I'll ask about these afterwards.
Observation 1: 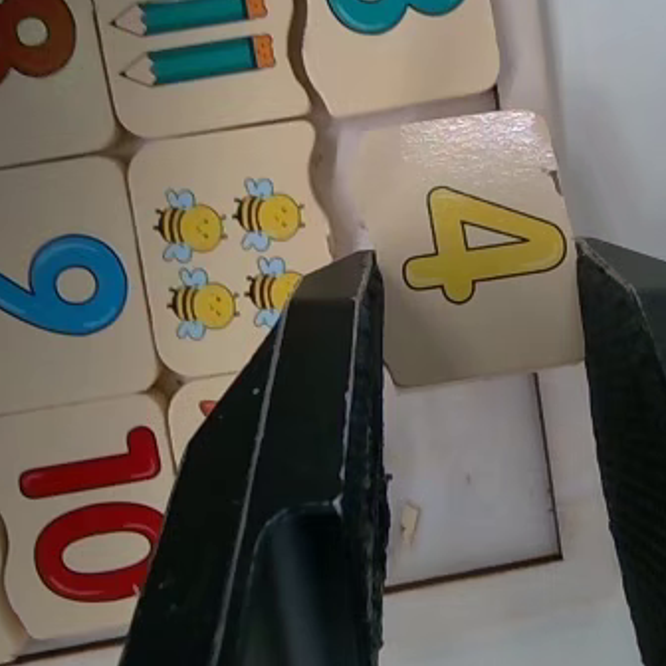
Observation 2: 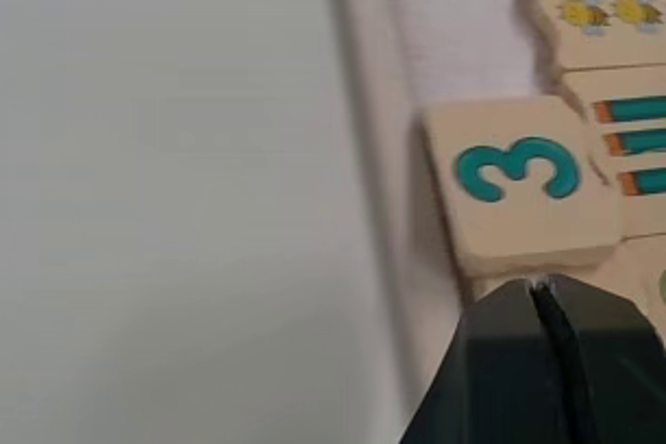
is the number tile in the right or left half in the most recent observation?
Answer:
right
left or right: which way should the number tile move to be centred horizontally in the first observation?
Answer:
left
